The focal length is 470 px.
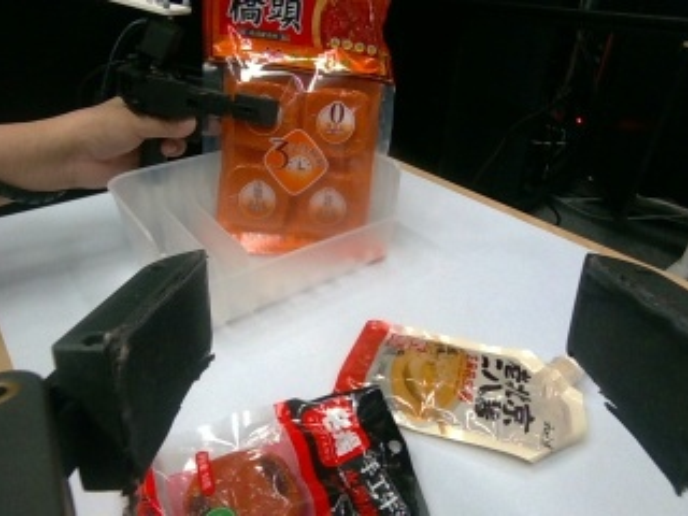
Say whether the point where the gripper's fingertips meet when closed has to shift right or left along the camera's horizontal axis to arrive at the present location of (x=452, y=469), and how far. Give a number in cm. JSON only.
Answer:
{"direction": "right", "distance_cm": 5.6}

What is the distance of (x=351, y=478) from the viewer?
0.256 metres

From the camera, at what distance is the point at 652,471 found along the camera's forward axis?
10.87 inches

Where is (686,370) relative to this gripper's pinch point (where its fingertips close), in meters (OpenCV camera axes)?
(0.041, 0.008, -0.045)

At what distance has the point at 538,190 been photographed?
6.193 feet

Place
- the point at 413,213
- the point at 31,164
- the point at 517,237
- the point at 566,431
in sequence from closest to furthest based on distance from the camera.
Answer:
1. the point at 566,431
2. the point at 31,164
3. the point at 517,237
4. the point at 413,213

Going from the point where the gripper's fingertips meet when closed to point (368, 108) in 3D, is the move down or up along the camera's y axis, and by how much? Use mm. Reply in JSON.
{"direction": "up", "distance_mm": 147}

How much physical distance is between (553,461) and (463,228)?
0.289 meters

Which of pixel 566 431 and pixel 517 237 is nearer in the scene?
pixel 566 431

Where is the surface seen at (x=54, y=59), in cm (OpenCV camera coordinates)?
(-62.1, -42.8, 99.2)

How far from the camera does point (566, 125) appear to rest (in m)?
1.858

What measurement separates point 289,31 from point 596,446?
40.5 cm

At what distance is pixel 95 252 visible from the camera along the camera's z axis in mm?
465

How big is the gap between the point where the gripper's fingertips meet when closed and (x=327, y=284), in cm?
31.9

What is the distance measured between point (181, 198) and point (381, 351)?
246 mm

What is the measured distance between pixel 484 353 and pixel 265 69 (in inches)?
12.03

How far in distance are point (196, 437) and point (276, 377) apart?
69 millimetres

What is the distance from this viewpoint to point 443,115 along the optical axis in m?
1.580

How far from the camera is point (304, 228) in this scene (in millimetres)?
460

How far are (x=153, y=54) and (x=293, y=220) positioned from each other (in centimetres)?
18.7

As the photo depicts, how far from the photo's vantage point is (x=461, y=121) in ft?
5.219

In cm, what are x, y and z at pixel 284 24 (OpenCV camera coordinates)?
(-5.3, -21.0, 41.8)

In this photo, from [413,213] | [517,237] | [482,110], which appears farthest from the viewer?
[482,110]

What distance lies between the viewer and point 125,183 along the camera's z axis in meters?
0.406

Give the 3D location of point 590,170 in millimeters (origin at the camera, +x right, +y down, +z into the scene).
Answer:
(1107, -392, 2093)

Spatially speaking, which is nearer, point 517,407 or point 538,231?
point 517,407
